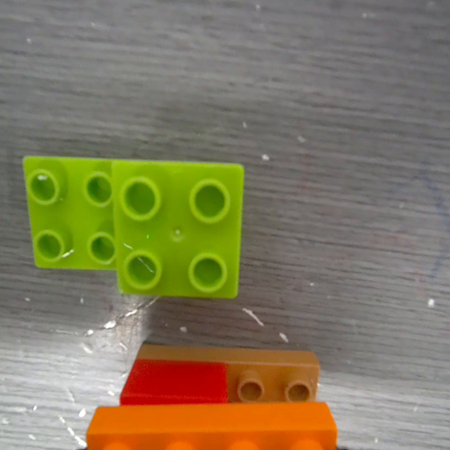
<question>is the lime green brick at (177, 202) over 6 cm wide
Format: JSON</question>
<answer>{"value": false}</answer>
